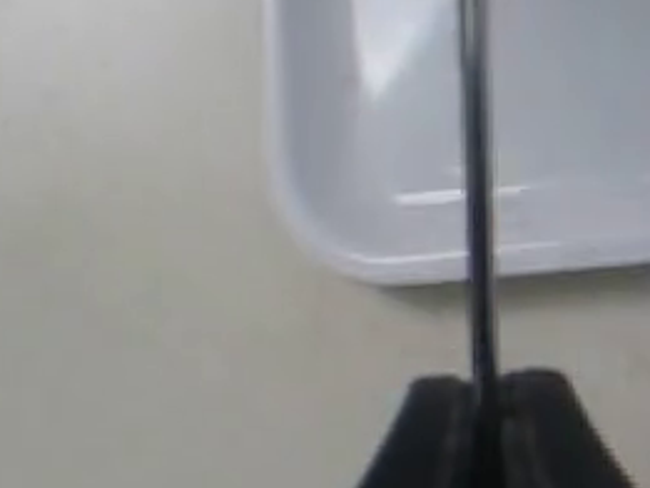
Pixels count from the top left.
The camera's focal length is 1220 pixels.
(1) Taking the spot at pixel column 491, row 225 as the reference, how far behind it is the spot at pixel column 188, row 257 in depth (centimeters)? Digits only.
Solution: 4.2
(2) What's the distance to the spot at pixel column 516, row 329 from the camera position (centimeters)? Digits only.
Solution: 26.3
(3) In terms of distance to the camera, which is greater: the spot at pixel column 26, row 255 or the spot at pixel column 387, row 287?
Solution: spot at pixel column 26, row 255
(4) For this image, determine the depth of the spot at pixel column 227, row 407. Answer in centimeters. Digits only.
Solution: 29.5
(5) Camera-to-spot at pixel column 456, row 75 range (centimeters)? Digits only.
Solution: 27.2
